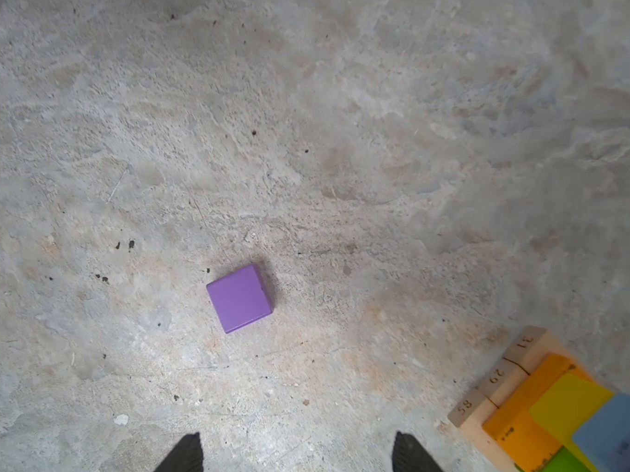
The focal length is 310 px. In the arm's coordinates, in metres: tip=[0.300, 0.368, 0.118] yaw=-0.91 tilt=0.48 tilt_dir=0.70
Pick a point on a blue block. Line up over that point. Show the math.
Blue block: pixel (621, 433)
Where the gripper would land: (294, 363)
Gap right in the image ≈ 0.130 m
Gap up in the image ≈ -0.007 m
Image right, in the arm's axes = (cos(yaw), sin(yaw)) = (cos(-0.91), sin(-0.91)) = (0.614, -0.790)
Image up, in the arm's axes = (-sin(yaw), cos(yaw)) = (0.790, 0.614)
Move = gap right × image right + gap up × image up = 0.130 × (0.614, -0.790) + (-0.007) × (0.790, 0.614) = (0.074, -0.107) m
New position = tip + move = (0.300, 0.368) + (0.074, -0.107) = (0.374, 0.261) m
Length of the move = √(0.074² + (-0.107)²) = 0.130 m
Lined up before moving (within 0.02 m)? 0.130 ≥ 0.02, so no
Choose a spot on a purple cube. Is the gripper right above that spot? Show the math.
Purple cube: pixel (239, 297)
Where the gripper would land: (294, 363)
Gap right in the image ≈ -0.032 m
Gap up in the image ≈ 0.040 m
Image right, in the arm's axes = (cos(yaw), sin(yaw)) = (cos(-0.91), sin(-0.91)) = (0.614, -0.790)
Image up, in the arm's axes = (-sin(yaw), cos(yaw)) = (0.790, 0.614)
Move = gap right × image right + gap up × image up = -0.032 × (0.614, -0.790) + 0.040 × (0.790, 0.614) = (0.012, 0.050) m
New position = tip + move = (0.300, 0.368) + (0.012, 0.050) = (0.312, 0.418) m
Length of the move = √(0.012² + 0.050²) = 0.051 m
Lined up (within 0.02 m)? 0.051 ≥ 0.02, so no
